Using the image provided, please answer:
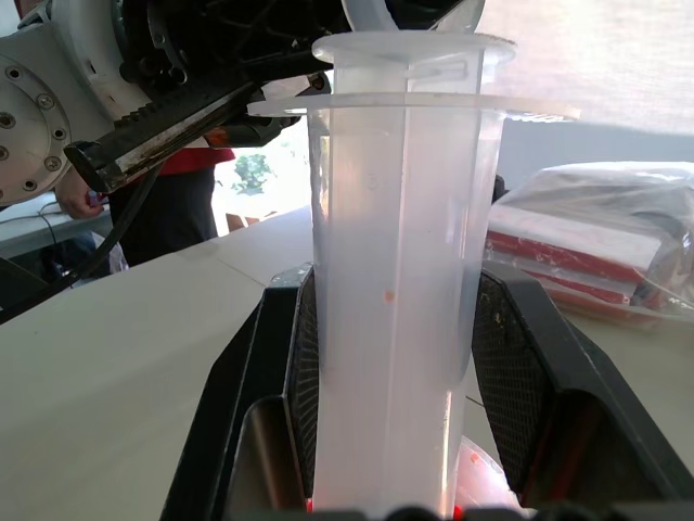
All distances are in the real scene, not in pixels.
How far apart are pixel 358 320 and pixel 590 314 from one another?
0.370 meters

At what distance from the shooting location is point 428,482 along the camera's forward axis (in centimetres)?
9.5

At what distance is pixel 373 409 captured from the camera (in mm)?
89

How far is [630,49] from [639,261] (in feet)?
1.505

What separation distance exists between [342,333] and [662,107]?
0.772 meters

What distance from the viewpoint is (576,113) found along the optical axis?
7.7cm

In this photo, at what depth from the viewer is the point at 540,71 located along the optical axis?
757 millimetres

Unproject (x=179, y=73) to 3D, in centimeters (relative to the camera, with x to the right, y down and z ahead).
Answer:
(-4.4, -5.1, 11.5)

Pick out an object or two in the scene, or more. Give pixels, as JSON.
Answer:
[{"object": "clear barrel", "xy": [396, 314]}]

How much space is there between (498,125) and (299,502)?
73 millimetres

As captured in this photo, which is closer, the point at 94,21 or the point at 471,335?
the point at 471,335

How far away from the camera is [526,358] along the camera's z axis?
2.54 inches

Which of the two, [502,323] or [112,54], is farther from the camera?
[112,54]

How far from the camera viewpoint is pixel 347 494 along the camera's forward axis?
0.097 meters

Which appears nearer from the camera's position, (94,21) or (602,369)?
(602,369)

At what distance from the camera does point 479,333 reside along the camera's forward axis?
8.7 centimetres

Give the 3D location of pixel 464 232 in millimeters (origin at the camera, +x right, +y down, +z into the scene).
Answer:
(23, -5, 78)

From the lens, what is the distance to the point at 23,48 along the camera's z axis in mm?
150
